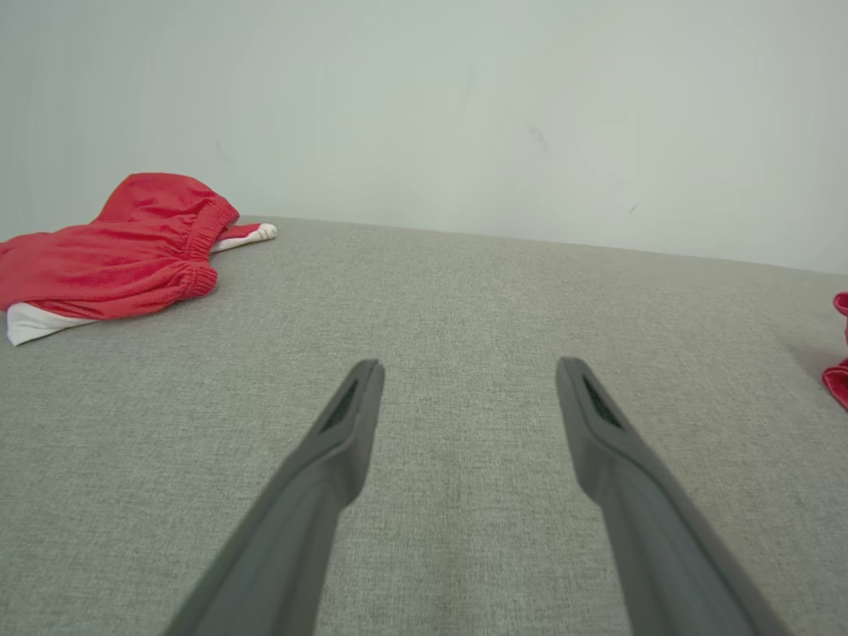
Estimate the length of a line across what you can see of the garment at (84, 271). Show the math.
Actual span ~ 17.6 cm
Edges: (1, 310), (231, 205)
Apparent span = sqrt((231 - 1)**2 + (310 - 205)**2) = 253 px
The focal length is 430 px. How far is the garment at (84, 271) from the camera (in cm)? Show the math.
Distance from the camera = focal length * actual span / apparent span = 430 * 17.6 / 253 = 29.9 cm
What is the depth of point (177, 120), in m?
0.556
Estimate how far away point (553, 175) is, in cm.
61.0
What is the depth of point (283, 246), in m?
0.383
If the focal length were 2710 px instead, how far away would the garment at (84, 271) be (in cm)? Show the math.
Distance from the camera = focal length * actual span / apparent span = 2710 * 17.6 / 253 = 188.5 cm
